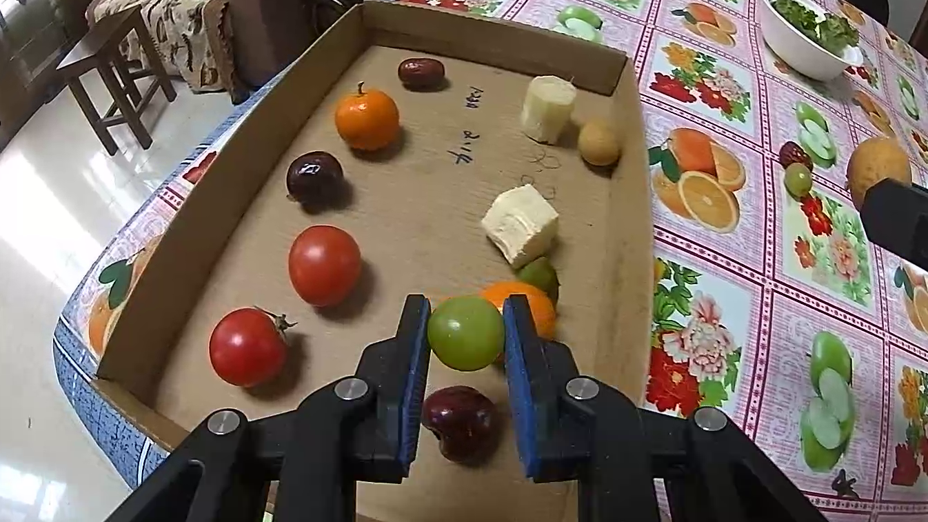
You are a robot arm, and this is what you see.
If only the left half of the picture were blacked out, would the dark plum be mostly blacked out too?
yes
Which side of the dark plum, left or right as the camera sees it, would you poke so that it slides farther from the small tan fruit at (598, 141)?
right
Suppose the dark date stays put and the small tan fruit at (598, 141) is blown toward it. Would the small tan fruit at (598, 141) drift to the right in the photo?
no
